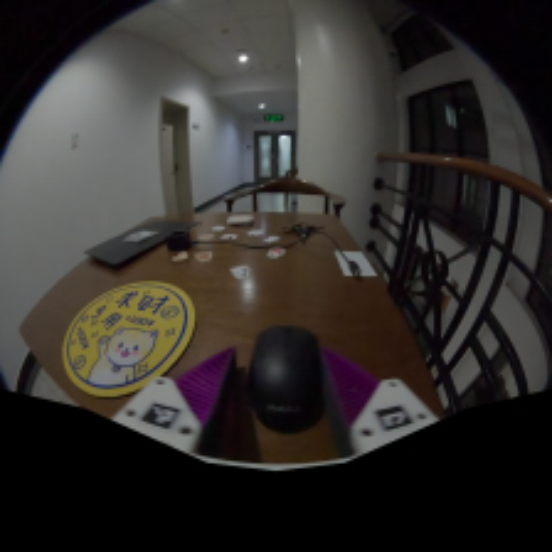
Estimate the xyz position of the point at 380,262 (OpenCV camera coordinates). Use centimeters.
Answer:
(72.7, -9.0, 138.2)

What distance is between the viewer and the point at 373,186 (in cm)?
132.5

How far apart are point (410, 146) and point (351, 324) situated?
6597 millimetres

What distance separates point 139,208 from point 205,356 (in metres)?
2.67

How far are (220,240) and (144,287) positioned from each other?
8.84 inches

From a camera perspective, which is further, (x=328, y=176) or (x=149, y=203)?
(x=149, y=203)

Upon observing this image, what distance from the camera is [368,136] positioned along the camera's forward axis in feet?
3.77

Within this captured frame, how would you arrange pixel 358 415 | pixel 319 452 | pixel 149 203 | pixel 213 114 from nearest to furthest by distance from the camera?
pixel 358 415 → pixel 319 452 → pixel 149 203 → pixel 213 114

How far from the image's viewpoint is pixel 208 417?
2.75 inches

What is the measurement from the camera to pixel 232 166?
5.58 meters

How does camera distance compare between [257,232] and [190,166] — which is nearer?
[257,232]

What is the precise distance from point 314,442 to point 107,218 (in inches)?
95.20

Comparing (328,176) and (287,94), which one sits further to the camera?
(287,94)

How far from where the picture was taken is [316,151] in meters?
1.39

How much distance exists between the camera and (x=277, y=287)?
0.32 m

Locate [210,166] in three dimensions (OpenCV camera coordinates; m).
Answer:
(-1.432, -2.374, 4.124)

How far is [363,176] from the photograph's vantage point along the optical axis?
1296 millimetres

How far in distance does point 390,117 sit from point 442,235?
297.0 centimetres

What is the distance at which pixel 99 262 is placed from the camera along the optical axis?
40.1 centimetres

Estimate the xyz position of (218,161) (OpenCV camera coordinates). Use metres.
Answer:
(-1.377, -2.690, 4.462)

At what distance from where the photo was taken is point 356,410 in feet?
0.24

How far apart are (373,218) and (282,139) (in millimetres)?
6093

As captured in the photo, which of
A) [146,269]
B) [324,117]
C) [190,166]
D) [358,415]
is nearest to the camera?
[358,415]
